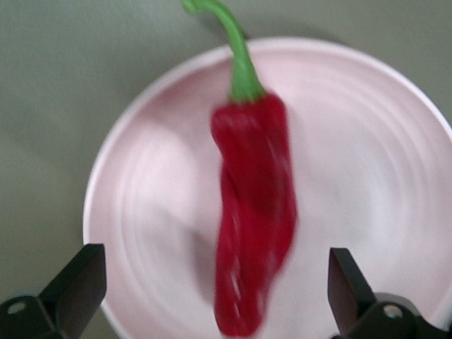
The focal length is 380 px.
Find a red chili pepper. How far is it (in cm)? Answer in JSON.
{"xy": [248, 126], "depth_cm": 16.4}
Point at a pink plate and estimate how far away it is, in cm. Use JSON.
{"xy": [385, 189], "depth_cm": 20.5}
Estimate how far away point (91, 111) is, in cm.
20.2
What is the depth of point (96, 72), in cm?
19.8
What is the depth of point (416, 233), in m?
0.205
